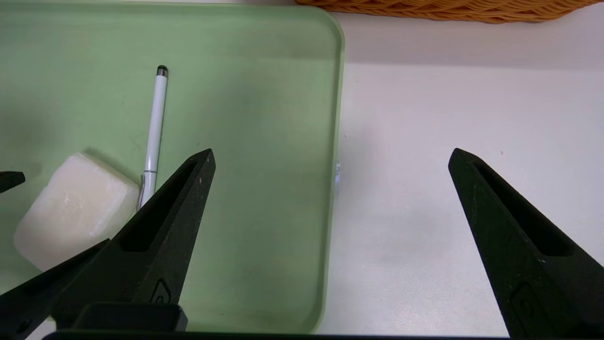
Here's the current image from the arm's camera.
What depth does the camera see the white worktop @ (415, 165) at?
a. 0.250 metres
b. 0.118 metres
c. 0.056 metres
a. 0.250 metres
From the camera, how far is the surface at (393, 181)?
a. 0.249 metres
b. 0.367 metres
a. 0.249 metres
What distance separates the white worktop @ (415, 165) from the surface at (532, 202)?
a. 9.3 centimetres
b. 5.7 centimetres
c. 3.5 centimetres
a. 9.3 centimetres
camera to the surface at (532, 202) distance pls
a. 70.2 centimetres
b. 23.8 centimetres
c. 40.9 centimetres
b. 23.8 centimetres
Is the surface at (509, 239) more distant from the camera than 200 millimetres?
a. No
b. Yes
a. No
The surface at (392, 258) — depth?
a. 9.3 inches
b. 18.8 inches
a. 9.3 inches
